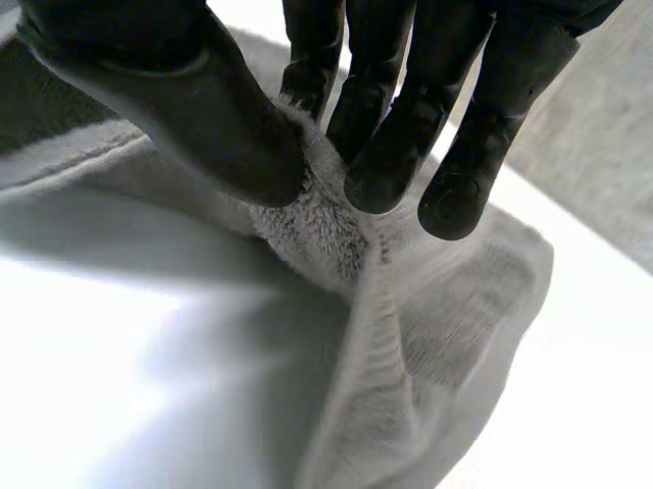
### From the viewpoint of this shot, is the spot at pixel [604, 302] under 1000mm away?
yes

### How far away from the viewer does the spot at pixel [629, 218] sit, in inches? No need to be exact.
Close to 21in.

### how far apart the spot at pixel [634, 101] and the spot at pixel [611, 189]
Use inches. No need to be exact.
I'd say 5in.

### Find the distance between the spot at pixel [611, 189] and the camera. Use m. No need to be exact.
0.55m or so.

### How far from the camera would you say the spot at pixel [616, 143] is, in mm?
Roughly 543mm.

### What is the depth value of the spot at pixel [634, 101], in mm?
Close to 524mm.

